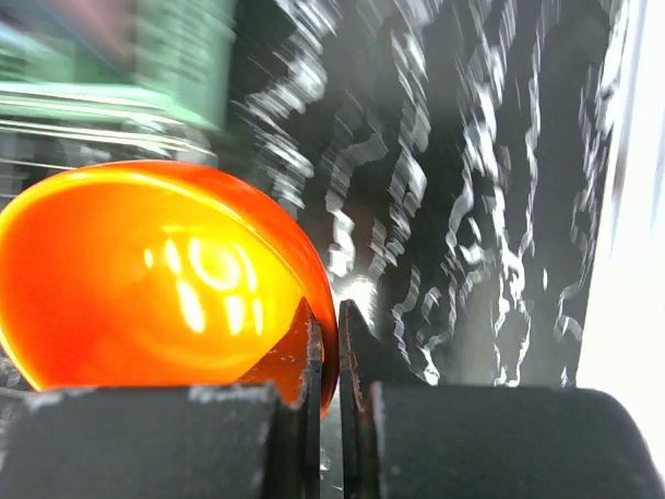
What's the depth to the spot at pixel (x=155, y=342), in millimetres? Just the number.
177
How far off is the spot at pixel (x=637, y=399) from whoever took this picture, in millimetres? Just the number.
354
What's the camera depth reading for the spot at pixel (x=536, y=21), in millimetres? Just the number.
352
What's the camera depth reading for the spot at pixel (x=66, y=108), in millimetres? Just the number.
339
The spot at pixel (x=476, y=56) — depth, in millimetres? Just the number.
359
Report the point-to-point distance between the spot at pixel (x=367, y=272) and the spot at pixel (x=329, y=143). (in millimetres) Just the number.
118
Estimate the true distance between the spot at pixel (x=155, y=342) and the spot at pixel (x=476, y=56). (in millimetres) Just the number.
335
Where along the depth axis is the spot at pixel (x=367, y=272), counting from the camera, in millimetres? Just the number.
377
